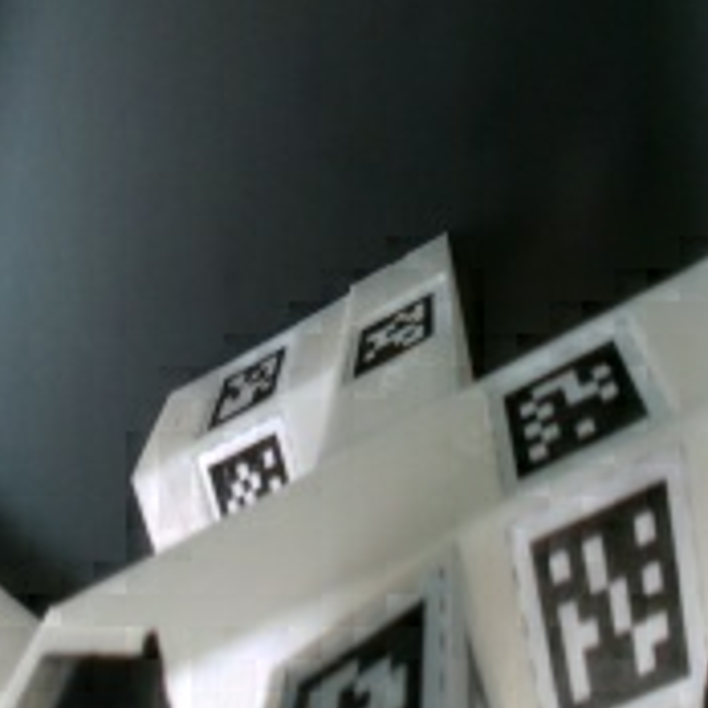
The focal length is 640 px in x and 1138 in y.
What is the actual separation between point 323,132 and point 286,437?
5.1cm

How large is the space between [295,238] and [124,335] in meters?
0.06

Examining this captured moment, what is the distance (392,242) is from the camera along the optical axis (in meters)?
0.19

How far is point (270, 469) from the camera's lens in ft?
0.56

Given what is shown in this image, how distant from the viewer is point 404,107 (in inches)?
7.12

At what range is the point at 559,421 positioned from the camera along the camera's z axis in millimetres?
102

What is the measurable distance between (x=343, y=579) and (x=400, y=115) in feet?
0.33

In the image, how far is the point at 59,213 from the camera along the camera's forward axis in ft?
0.65

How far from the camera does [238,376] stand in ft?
0.63

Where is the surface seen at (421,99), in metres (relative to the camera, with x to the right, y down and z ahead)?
(0.019, -0.040, 0.180)

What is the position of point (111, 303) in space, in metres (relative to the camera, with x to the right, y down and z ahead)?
(-0.074, -0.009, 0.202)

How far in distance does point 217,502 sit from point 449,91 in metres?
0.09

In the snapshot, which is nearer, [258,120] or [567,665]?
[567,665]

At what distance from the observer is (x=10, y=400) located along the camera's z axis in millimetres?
213

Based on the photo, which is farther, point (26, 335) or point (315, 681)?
point (26, 335)

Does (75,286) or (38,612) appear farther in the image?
(38,612)

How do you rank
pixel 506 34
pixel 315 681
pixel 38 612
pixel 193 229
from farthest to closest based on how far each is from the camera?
pixel 38 612, pixel 193 229, pixel 506 34, pixel 315 681

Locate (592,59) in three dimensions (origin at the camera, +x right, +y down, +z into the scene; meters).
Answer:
(0.065, -0.046, 0.173)

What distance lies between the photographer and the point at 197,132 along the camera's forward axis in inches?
7.45

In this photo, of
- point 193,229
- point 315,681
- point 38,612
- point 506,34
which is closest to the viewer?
point 315,681

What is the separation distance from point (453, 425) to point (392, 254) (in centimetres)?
7.8

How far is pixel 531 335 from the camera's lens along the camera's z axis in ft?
0.62

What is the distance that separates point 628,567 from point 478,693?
0.090 ft
